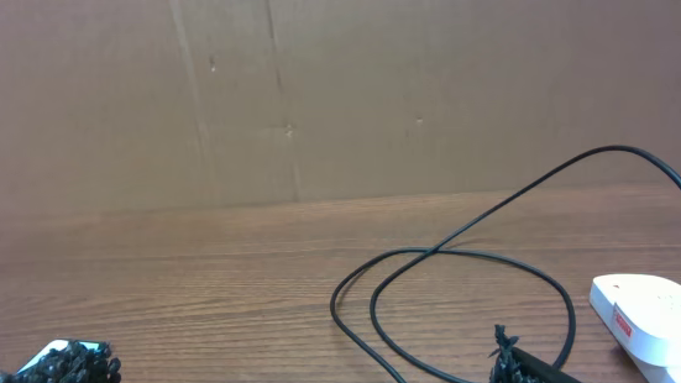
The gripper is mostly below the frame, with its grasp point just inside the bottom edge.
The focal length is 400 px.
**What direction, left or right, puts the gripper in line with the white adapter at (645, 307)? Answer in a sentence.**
The white adapter at (645, 307) lies to the gripper's right.

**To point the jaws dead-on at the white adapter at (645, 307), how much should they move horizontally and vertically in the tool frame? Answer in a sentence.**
The alignment correction needed for the white adapter at (645, 307) in the end effector's frame is 22.8 cm to the right and 9.1 cm down.

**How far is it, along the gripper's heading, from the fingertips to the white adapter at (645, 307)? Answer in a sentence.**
Only counting the approach direction, the white adapter at (645, 307) is forward of the fingertip plane by 14.6 cm.

